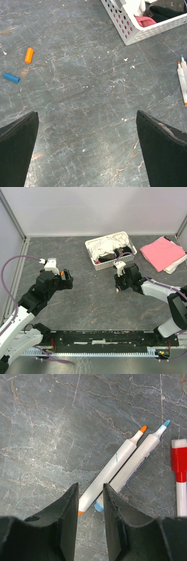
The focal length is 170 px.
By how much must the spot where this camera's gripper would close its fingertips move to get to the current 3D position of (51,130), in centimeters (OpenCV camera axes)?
(-7.6, 5.4, 18.0)

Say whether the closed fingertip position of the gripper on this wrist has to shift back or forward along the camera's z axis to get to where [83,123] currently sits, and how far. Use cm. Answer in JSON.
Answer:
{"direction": "forward", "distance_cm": 19.7}

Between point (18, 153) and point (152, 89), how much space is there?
35.4 centimetres

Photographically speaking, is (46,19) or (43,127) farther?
(46,19)

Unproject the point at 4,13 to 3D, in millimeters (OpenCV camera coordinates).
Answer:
(-195, -176, 362)

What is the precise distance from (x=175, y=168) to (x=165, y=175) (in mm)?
14

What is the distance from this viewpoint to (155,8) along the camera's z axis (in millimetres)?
330

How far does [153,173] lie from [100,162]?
0.24 meters

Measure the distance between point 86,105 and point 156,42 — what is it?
0.813 feet

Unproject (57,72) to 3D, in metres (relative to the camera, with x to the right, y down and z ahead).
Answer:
(-0.077, -0.044, 0.358)

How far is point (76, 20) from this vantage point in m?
0.40

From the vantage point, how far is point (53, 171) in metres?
0.31

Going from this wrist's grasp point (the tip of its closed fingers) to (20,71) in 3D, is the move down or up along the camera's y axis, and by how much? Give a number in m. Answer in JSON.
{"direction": "up", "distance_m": 0.064}

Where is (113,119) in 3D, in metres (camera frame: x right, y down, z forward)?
(0.042, 0.056, 0.362)

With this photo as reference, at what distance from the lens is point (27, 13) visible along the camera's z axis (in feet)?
1.23

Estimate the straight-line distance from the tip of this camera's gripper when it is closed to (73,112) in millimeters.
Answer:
202

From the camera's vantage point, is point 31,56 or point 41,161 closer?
point 41,161

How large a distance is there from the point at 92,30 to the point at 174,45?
0.22 meters

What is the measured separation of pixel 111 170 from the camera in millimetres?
338

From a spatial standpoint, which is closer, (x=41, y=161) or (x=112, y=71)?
(x=41, y=161)

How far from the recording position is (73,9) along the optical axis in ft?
1.32

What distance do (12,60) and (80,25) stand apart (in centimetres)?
17.4

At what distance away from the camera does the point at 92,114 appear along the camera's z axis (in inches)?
13.97

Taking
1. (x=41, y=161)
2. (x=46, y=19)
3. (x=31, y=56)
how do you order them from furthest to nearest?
(x=46, y=19) > (x=31, y=56) > (x=41, y=161)

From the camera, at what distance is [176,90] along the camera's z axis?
0.41 m

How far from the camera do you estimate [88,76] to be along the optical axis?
37.2cm

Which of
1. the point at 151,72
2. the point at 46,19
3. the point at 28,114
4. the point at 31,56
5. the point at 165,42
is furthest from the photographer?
the point at 165,42
